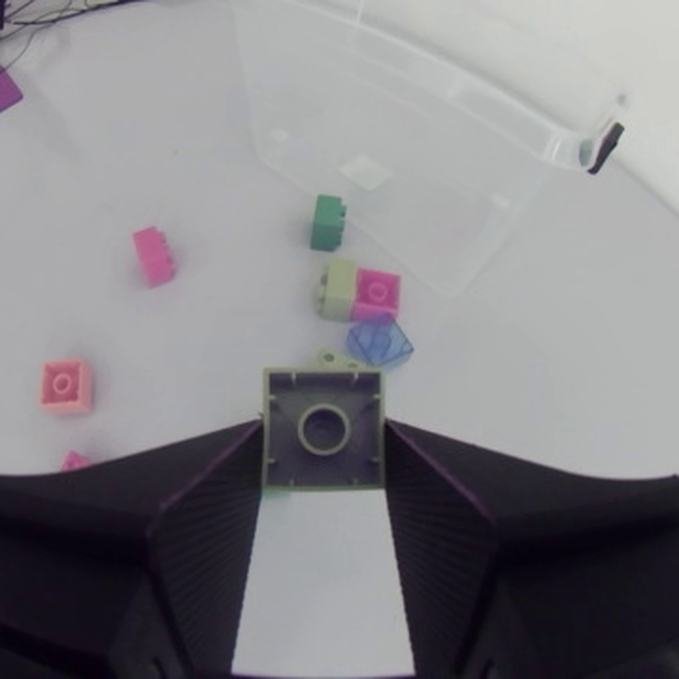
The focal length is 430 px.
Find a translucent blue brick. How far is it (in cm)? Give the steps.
Position in the image: (378, 344)
Opposite edges: (360, 323), (396, 365)
Span in the image = sqrt((396 - 360)^2 + (365 - 323)^2) = 55 px
True span: about 3.6 cm
Distance = focal length * true span / span in the image = 430 * 3.6 / 55 = 28.1 cm
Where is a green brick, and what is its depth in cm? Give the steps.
Position in the image: (331, 223)
Opposite edges: (323, 252), (333, 196)
Span in the image = sqrt((333 - 323)^2 + (252 - 196)^2) = 57 px
True span: about 4.4 cm
Distance = focal length * true span / span in the image = 430 * 4.4 / 57 = 33.2 cm
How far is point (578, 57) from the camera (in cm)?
25.1
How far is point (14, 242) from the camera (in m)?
0.314
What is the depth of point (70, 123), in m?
0.410
